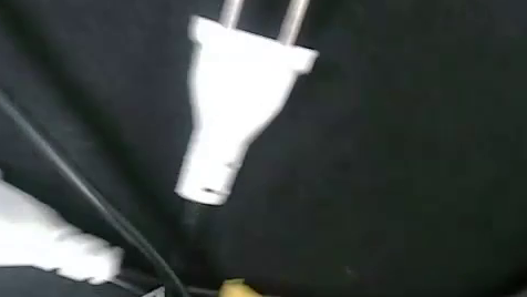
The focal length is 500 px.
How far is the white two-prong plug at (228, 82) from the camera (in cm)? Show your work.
True size ≈ 2.0 cm
Edges: (189, 79), (292, 88)
Size in pixels = √((292 - 189)² + (88 - 79)²) = 103 px
Depth = focal length × true size / size in pixels = 500 × 2.0 / 103 = 9.7 cm
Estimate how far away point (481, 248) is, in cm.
10.8
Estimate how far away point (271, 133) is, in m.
0.101
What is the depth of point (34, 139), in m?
0.100
